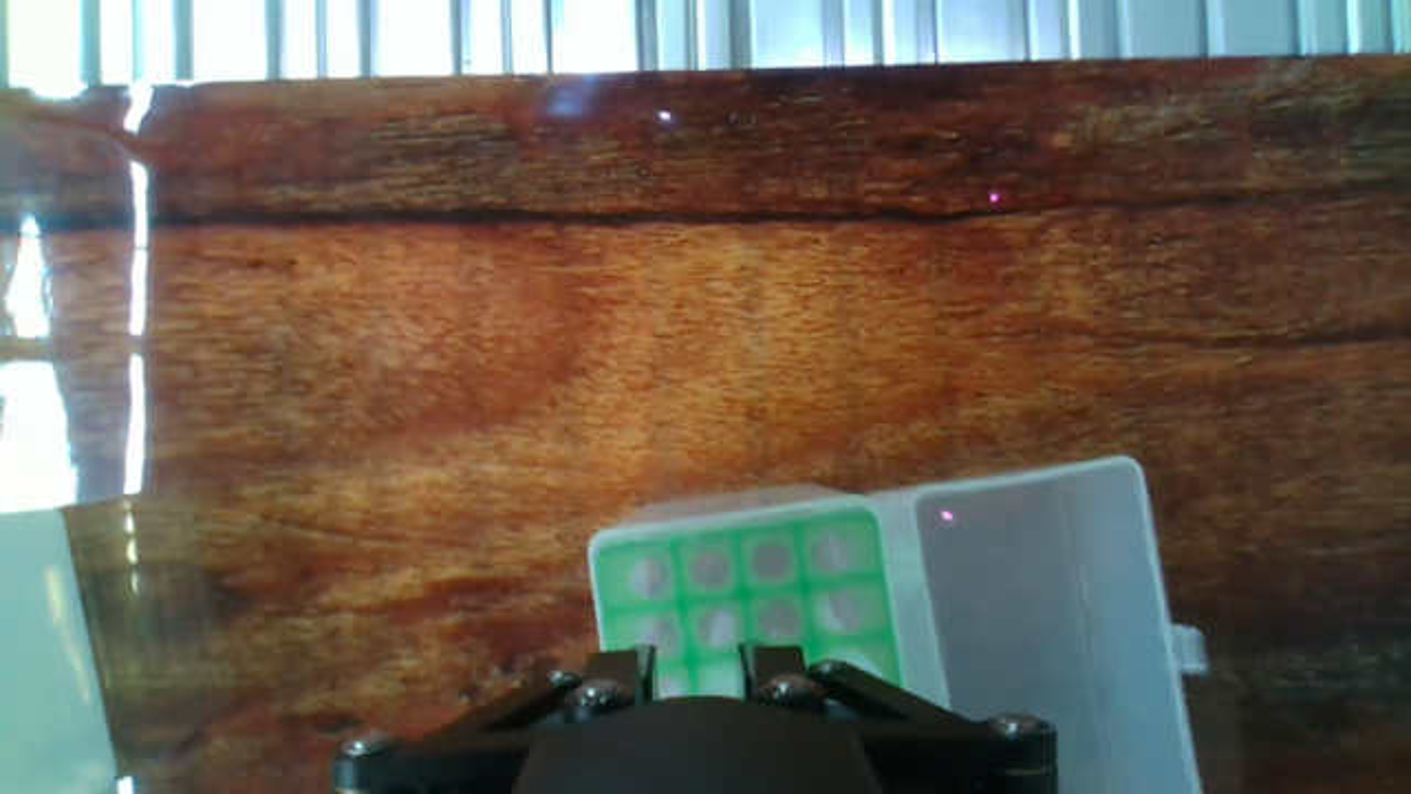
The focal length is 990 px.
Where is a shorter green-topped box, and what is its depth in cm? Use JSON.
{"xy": [728, 572], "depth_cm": 28.6}
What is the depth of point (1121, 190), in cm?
42.6
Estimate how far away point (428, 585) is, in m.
0.420
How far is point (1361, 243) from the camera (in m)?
0.426
